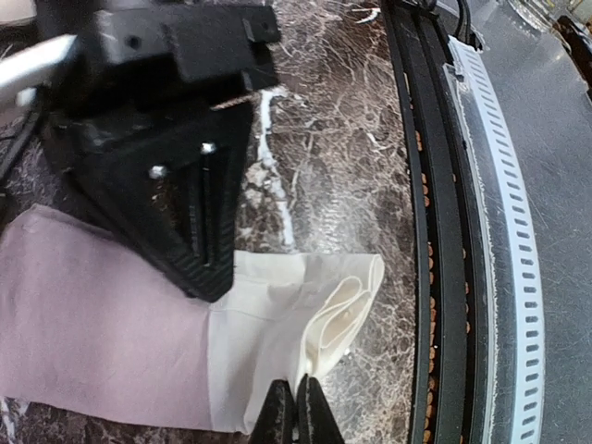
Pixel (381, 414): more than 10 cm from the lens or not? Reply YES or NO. YES
